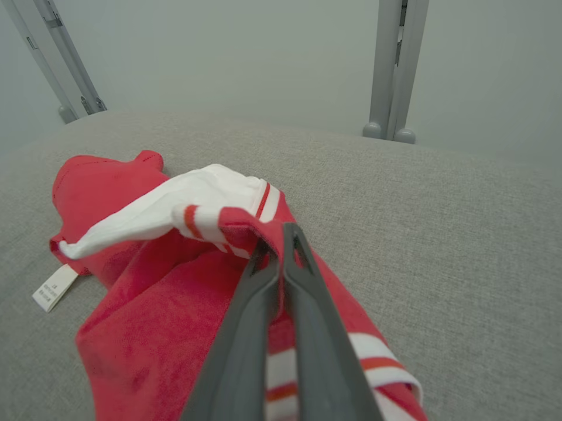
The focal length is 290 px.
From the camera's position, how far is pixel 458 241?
0.203 m

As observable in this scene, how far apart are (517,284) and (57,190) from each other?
1.182 feet

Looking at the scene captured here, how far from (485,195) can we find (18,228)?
0.427 metres

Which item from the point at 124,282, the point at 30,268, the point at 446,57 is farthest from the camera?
the point at 446,57

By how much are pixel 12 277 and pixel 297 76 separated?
602 millimetres

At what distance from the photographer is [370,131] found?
0.632 metres

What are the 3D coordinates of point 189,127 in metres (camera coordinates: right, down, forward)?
(-0.129, -0.118, 0.407)

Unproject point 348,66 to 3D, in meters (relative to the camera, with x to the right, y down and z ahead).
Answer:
(0.135, -0.288, 0.577)

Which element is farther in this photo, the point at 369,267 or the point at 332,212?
the point at 332,212

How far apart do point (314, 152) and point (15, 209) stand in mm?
330

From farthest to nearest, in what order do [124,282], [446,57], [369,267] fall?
1. [446,57]
2. [369,267]
3. [124,282]

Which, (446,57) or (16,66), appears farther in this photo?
(16,66)

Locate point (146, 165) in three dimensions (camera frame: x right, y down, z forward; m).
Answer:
(-0.126, -0.042, 0.268)

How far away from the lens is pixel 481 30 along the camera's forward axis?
0.437 m

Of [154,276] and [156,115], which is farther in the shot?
[156,115]

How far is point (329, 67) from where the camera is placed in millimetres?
594

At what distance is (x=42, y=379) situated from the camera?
6.41 inches

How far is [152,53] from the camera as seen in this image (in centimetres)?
79.6

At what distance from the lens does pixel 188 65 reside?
0.764 metres

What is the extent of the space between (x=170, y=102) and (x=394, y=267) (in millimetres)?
891

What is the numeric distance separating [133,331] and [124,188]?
14.5 centimetres

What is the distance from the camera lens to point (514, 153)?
1.702ft

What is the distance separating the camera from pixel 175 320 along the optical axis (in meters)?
0.128
